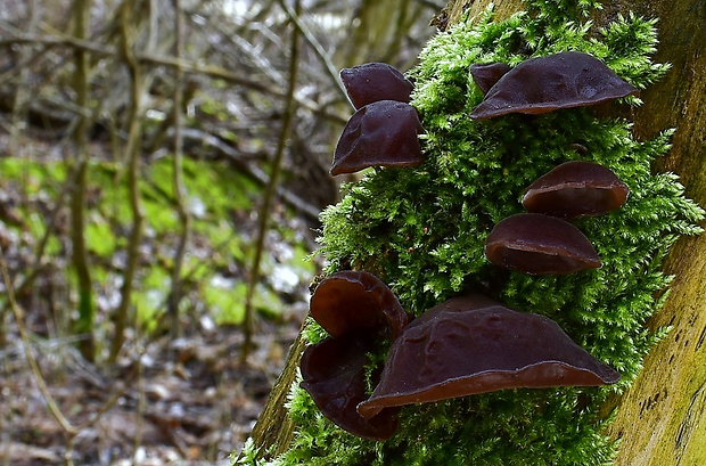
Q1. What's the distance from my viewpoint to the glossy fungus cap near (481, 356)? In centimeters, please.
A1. 26.1 cm

